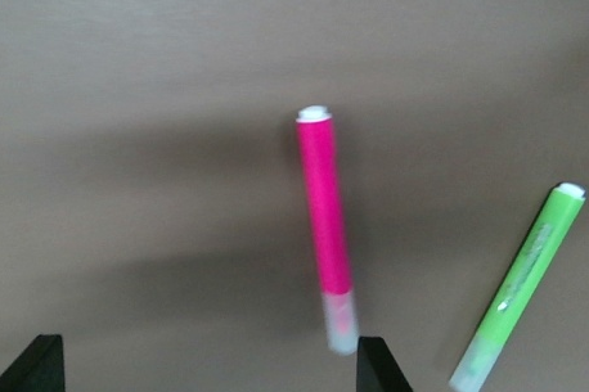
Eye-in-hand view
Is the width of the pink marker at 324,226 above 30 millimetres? nope
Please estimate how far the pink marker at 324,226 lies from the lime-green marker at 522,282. 119 millimetres
